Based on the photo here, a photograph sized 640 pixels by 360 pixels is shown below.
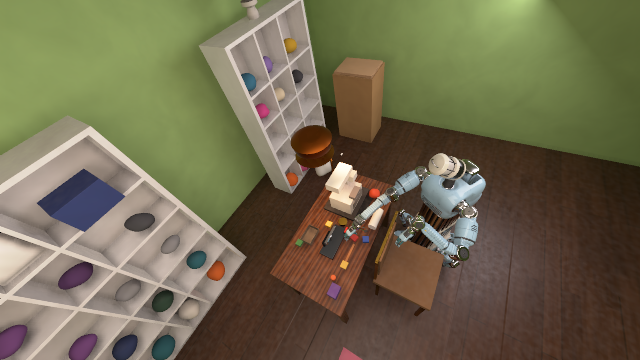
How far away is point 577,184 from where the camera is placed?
8.693 feet

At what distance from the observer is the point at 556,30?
218.3 cm

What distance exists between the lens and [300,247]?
1.941 meters

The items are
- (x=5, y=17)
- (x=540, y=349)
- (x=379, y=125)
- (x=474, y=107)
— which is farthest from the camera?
(x=379, y=125)

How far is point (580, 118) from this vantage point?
2.598 meters

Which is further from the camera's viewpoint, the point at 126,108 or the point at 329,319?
the point at 329,319

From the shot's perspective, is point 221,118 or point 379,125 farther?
point 379,125

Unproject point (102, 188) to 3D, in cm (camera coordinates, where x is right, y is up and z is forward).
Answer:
(-122.6, -4.8, 129.3)

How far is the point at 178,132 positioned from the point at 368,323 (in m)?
2.561

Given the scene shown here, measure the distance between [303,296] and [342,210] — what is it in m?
1.072

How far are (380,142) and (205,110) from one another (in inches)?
95.90

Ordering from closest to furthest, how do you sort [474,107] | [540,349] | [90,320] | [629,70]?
[90,320]
[540,349]
[629,70]
[474,107]

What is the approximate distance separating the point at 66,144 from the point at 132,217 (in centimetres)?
63.8

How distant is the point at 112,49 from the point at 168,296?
6.541 ft

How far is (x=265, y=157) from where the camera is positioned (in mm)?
2757

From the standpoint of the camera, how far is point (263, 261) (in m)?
2.693

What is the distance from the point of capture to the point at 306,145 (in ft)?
4.729

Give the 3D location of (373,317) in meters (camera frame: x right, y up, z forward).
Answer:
(0.509, -1.307, 2.181)

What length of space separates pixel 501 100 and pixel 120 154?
3841mm

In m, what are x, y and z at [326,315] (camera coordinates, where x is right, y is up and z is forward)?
(0.064, -1.331, 2.253)

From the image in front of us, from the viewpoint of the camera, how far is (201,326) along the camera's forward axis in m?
2.374

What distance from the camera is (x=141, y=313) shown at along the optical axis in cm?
187.5

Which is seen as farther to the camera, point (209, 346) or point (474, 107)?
point (474, 107)
